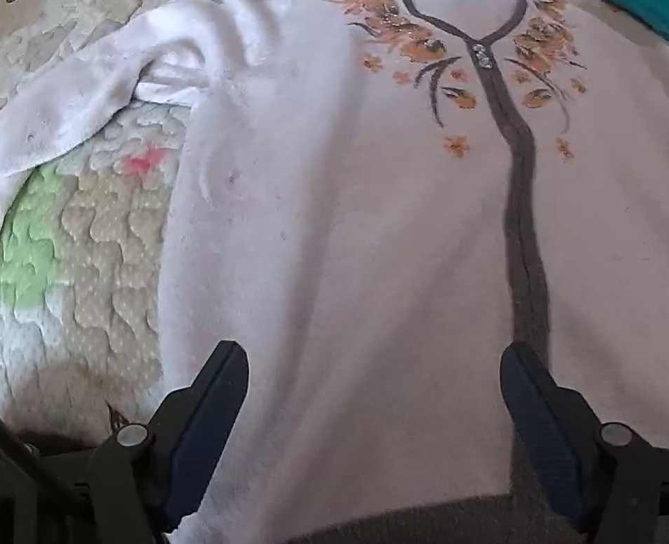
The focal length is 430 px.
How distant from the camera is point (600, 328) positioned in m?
0.203

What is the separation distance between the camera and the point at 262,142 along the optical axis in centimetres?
25.7

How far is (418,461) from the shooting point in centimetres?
18.0

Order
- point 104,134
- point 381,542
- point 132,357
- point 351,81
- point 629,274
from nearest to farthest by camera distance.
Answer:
point 381,542
point 132,357
point 629,274
point 104,134
point 351,81

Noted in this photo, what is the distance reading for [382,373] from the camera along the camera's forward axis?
196mm

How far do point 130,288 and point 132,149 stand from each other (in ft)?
0.325

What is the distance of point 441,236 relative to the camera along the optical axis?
0.228 m

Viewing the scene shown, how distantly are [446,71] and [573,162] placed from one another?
0.391 ft

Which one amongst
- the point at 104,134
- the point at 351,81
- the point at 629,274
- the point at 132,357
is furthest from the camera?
the point at 351,81

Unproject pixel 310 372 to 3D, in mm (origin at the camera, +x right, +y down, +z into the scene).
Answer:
(-12, 46, 195)

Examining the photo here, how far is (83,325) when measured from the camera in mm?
196

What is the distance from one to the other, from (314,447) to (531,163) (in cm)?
21.4

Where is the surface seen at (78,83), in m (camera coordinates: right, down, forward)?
(-0.204, -0.140, 0.268)

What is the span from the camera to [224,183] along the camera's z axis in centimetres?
23.9

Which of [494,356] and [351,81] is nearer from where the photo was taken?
[494,356]

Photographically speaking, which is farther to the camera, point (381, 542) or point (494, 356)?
point (494, 356)

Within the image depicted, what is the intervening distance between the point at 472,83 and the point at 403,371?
0.220m

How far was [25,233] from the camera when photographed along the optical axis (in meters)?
0.211

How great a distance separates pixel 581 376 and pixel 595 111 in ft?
0.719

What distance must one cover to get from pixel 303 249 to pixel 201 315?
0.205 ft

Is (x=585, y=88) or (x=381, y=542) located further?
(x=585, y=88)

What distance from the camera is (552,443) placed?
0.249 ft

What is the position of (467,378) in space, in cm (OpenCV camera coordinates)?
(6.3, 5.2, 19.5)
